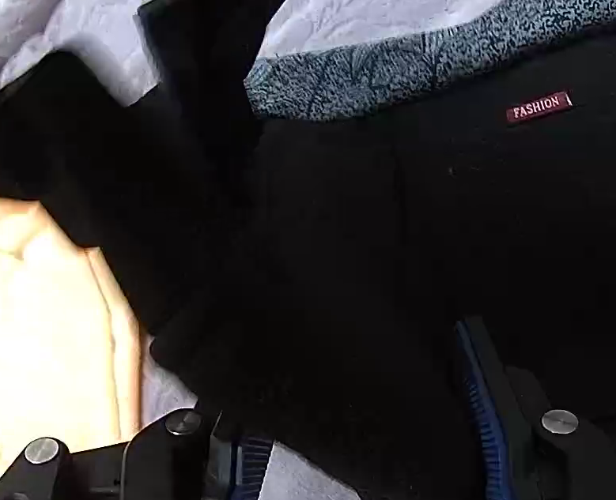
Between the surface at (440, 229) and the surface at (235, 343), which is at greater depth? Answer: The farther one is the surface at (440, 229).
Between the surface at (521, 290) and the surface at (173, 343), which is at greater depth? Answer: The farther one is the surface at (521, 290).
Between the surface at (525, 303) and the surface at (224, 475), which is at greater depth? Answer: The farther one is the surface at (525, 303).
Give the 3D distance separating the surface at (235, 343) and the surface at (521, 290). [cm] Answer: Estimated: 9.5 cm.
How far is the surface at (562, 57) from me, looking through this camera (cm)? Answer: About 14.4 cm from the camera.
